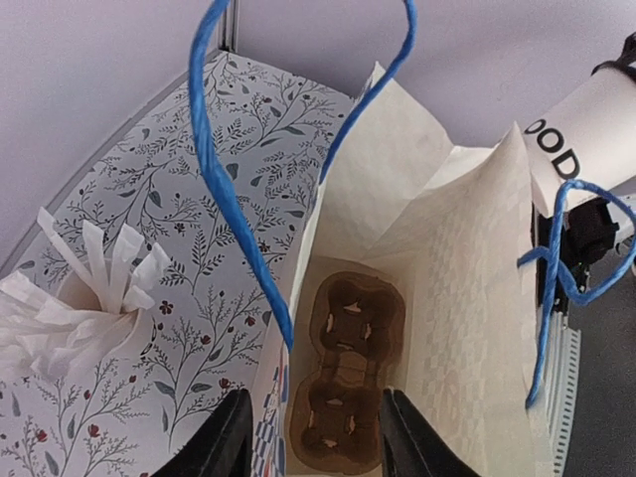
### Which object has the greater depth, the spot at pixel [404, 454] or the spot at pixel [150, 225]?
the spot at pixel [150, 225]

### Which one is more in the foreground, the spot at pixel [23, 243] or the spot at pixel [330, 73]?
the spot at pixel [23, 243]

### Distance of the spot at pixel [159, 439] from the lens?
approx. 287 millimetres

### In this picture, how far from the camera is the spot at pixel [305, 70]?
approx. 667 millimetres

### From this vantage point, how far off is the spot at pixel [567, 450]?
approx. 342 millimetres

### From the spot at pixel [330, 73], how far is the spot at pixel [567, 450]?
approx. 812 millimetres

